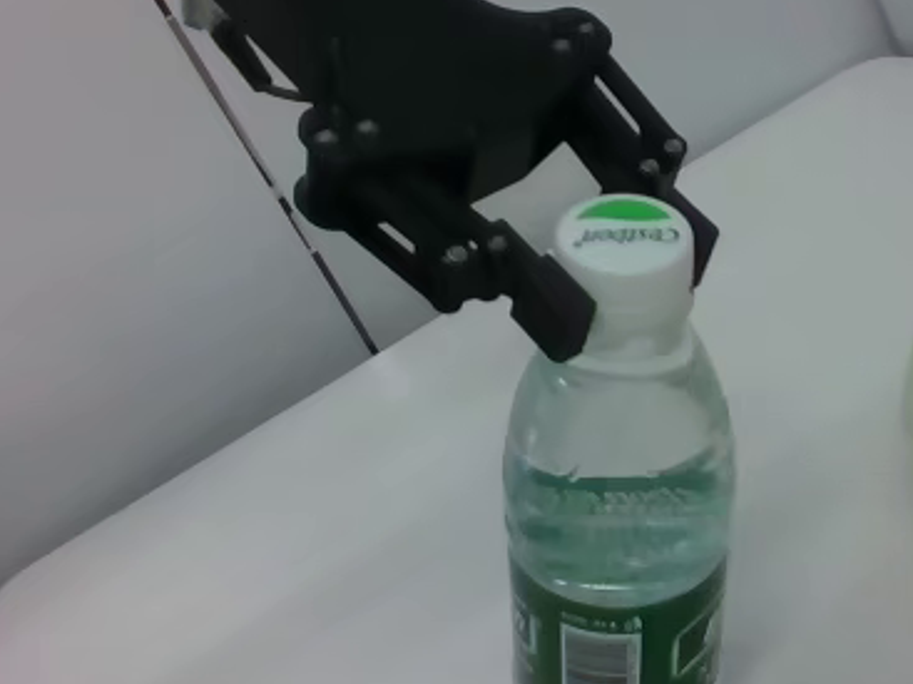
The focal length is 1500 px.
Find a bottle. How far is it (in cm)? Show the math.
Position in the image: (620, 446)
Opposite edges: (506, 492), (732, 492)
Size in pixels = 732 - 506 = 226 px
Real size ≈ 5.9 cm
Depth = focal length × real size / size in pixels = 1500 × 5.9 / 226 = 39.2 cm
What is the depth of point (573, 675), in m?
0.41
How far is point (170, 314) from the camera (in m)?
0.84
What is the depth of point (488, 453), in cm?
67.6
